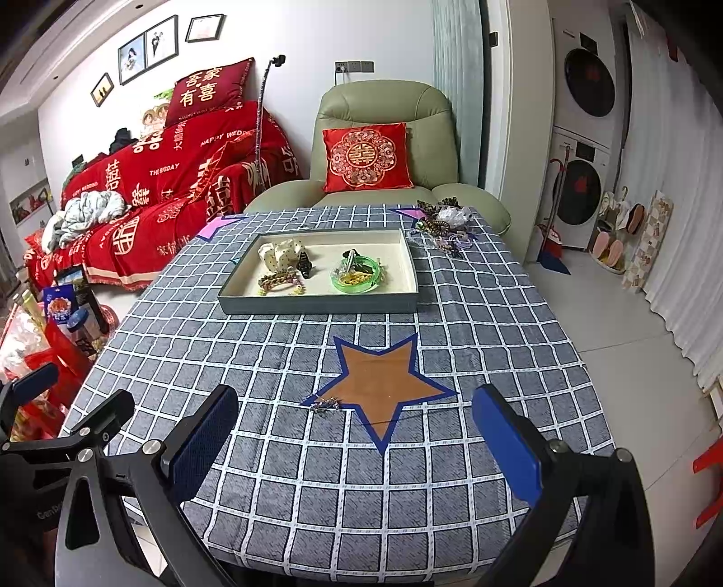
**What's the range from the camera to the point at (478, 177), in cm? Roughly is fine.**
Around 129 centimetres.

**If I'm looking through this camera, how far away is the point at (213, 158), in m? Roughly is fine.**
1.08 metres from the camera.

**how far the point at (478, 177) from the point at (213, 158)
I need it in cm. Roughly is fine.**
Straight line: 138 centimetres.

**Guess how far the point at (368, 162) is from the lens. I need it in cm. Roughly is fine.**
The point at (368, 162) sits about 114 centimetres away.

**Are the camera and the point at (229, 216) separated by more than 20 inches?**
Yes

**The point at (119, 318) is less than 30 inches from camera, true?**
No

